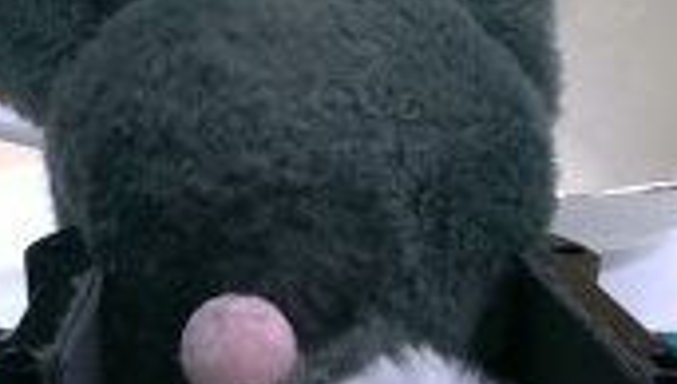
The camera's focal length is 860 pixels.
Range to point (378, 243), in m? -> Around 0.079 meters
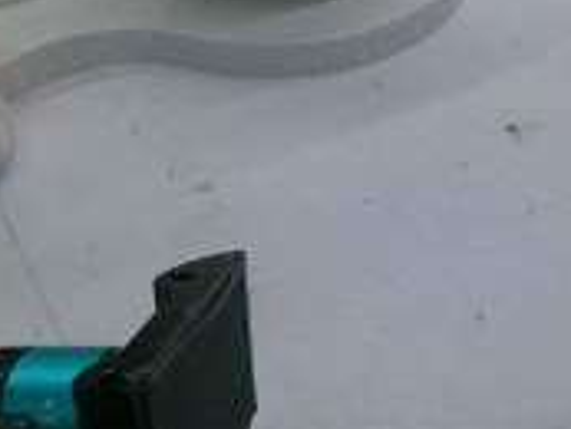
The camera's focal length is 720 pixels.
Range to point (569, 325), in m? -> Around 0.198 meters
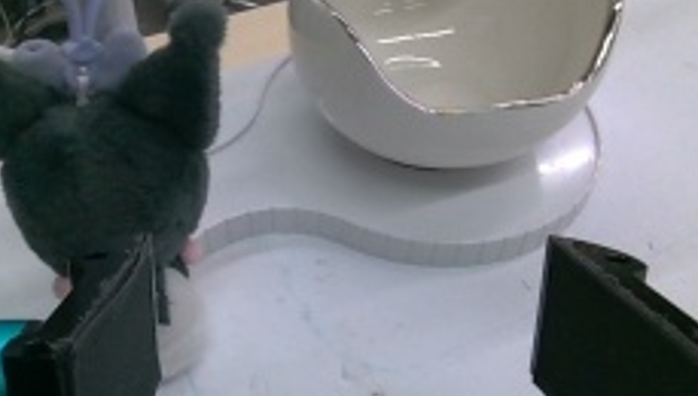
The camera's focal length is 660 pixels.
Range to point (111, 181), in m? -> Around 0.186 meters
